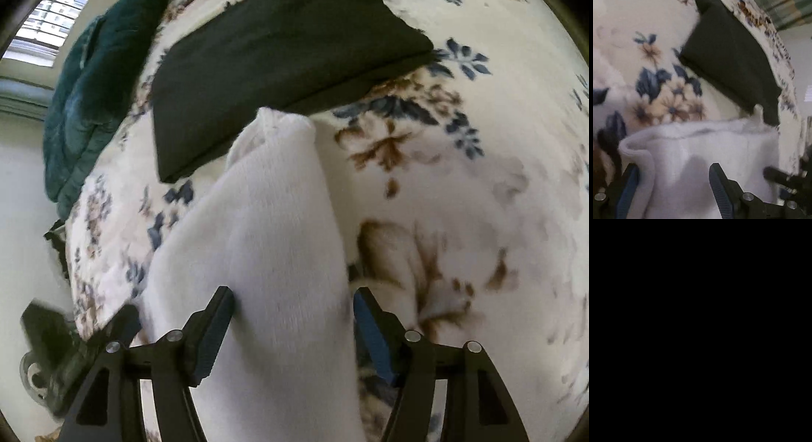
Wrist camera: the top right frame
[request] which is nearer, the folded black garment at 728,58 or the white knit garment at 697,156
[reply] the white knit garment
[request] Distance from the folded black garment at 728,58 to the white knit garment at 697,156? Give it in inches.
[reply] 7.8in
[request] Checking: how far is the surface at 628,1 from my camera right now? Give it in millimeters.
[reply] 186mm
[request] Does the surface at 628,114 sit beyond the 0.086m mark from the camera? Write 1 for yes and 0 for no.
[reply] 1
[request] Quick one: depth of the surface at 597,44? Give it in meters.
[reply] 0.139m
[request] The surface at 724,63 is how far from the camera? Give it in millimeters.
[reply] 269mm
